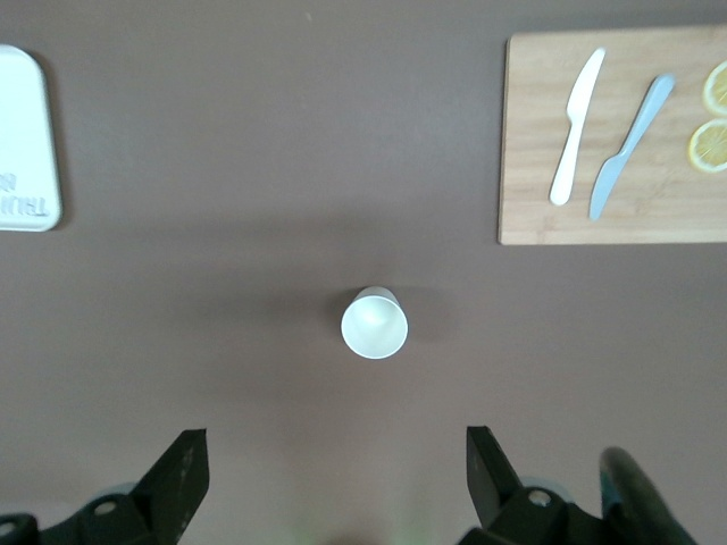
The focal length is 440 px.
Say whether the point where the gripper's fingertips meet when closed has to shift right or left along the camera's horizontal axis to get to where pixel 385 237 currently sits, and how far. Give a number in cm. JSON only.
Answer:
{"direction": "right", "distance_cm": 3.6}

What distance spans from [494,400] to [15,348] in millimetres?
681

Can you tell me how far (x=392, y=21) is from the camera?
1.650ft

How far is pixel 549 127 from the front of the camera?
0.512 meters

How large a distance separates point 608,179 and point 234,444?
614 millimetres

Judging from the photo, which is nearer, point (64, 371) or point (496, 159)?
point (496, 159)

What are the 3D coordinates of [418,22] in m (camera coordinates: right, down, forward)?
(0.060, -0.290, 0.502)

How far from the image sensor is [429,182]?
544 mm

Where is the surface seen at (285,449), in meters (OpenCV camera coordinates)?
(-0.117, 0.255, 0.640)

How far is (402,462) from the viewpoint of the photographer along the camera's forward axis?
25.09 inches

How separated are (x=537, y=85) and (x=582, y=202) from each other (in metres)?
0.148

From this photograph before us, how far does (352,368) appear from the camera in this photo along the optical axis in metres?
0.606

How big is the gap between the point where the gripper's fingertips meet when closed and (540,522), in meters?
0.084

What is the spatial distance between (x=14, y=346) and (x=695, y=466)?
3.226 ft

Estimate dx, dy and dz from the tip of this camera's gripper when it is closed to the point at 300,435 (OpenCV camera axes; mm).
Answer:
(-84, 173, 470)

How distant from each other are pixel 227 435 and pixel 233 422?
23 mm

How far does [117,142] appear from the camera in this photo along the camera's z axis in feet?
1.797

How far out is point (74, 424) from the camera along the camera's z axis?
644 mm

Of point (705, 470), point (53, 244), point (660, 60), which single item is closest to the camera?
point (660, 60)

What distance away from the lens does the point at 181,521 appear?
0.407 ft

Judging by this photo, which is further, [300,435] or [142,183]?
[300,435]

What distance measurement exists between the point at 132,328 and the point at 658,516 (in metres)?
0.642

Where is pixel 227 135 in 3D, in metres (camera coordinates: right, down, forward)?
(-0.171, -0.171, 0.540)

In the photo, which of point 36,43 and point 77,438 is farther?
point 77,438

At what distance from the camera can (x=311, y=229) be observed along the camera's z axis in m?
0.564

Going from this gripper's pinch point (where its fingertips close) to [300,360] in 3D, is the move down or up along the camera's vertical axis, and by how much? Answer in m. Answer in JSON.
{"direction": "down", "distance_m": 0.059}

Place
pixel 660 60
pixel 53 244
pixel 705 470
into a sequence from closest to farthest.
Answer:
pixel 660 60 < pixel 53 244 < pixel 705 470
